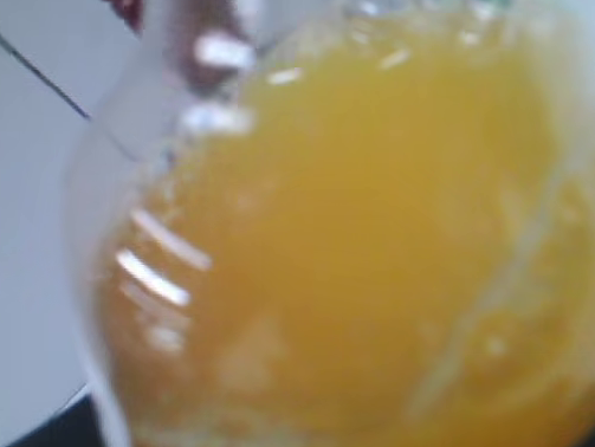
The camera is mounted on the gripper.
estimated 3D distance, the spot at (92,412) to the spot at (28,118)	0.311 m
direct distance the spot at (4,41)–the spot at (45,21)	0.025 m
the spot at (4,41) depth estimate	0.334 m
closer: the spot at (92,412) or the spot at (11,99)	The spot at (92,412)
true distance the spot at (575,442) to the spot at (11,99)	0.353 m
